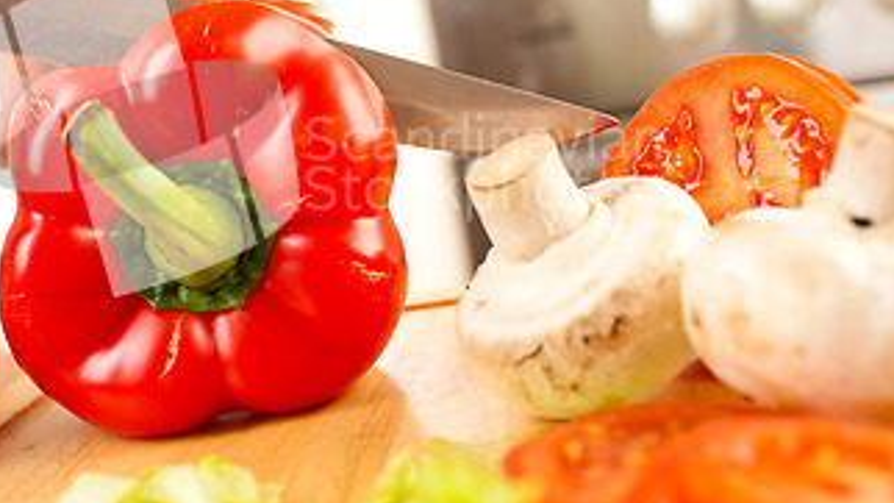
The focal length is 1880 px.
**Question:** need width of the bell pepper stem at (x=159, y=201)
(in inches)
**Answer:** 0.5 in.

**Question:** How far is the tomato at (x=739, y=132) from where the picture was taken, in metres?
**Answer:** 0.406 m.

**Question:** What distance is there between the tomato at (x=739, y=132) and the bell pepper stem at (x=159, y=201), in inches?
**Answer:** 5.0 in.

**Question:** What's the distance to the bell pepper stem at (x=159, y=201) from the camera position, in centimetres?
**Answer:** 39.4 cm.

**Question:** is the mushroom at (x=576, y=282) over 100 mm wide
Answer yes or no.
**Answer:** No.

